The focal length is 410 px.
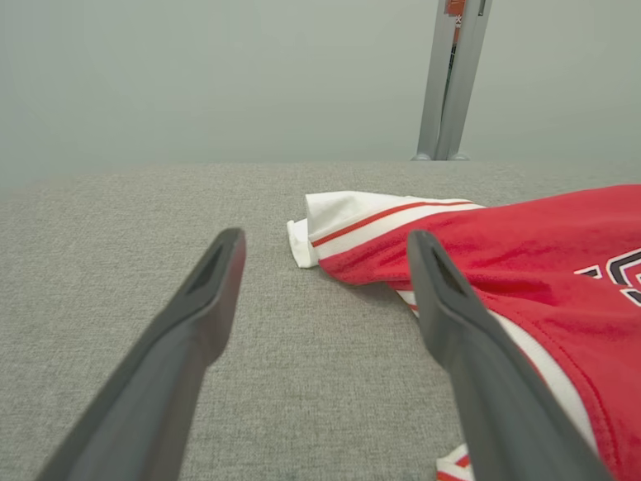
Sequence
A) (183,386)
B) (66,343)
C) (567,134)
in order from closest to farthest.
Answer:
1. (183,386)
2. (66,343)
3. (567,134)

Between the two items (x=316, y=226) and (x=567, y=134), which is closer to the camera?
(x=316, y=226)

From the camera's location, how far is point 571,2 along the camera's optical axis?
573mm

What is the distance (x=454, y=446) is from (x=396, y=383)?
3.6 centimetres

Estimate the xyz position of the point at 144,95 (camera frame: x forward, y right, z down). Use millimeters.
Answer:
(642, -289, -238)

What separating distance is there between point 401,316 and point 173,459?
17.5 cm

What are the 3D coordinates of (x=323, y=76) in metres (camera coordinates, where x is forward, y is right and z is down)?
(0.631, 0.005, -0.263)

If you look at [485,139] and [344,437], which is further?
[485,139]

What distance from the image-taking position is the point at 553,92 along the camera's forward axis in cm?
65.3

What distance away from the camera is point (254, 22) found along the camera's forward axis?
0.58m

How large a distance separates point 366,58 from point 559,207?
45.7cm

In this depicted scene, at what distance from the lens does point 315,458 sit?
0.17m

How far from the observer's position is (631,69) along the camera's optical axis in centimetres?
63.1

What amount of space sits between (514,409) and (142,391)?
2.28 inches

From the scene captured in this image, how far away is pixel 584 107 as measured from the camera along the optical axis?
2.191ft

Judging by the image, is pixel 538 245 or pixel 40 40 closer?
pixel 538 245

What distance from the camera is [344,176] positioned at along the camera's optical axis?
37.1 centimetres

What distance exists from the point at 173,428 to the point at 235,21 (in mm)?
633

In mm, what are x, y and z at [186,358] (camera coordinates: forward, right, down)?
(72, -24, 21)

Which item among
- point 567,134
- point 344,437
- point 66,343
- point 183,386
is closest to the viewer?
point 183,386

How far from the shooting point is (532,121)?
683 millimetres

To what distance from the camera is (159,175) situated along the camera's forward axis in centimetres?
38.3

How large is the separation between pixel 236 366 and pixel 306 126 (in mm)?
542
